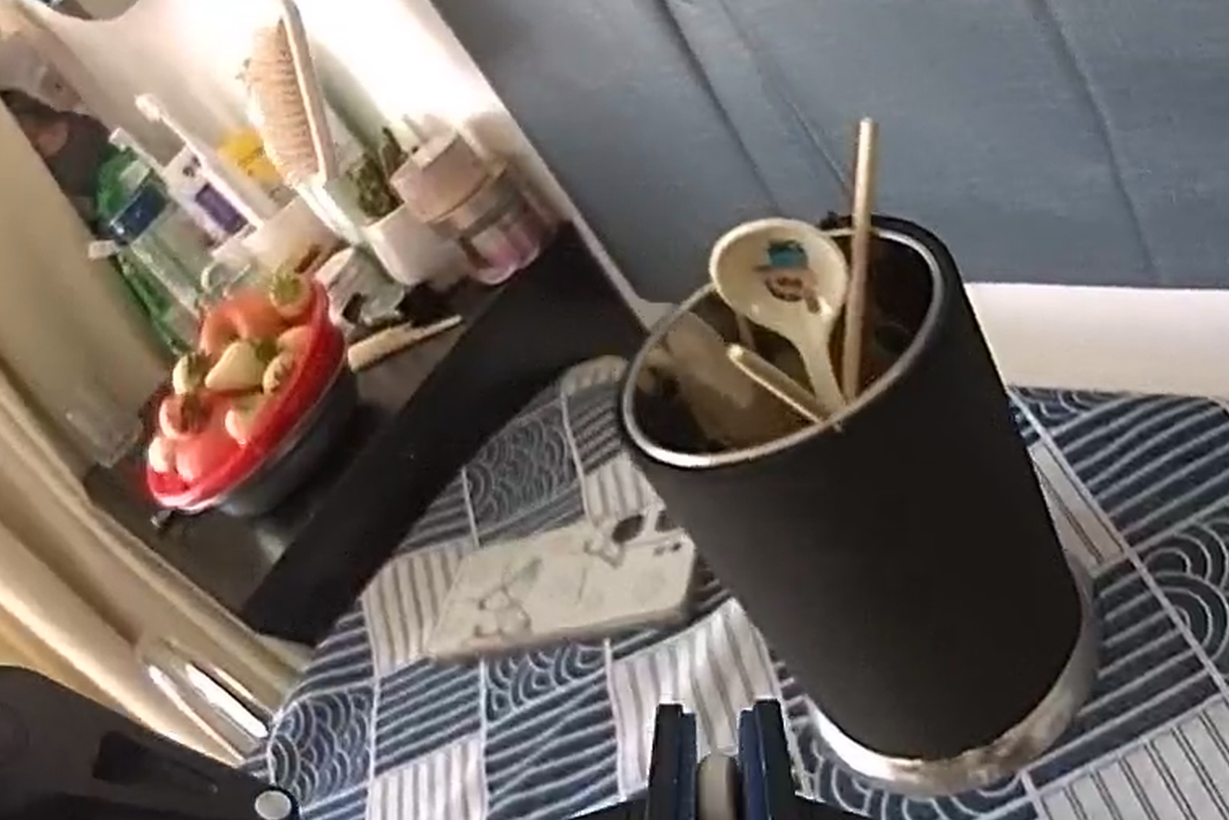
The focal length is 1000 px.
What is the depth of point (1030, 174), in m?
0.421
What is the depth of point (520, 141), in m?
0.634
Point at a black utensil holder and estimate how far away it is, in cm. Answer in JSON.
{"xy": [891, 553], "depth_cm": 26.1}
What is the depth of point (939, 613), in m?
0.278
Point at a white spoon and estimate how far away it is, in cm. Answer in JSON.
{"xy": [782, 274], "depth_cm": 30.9}
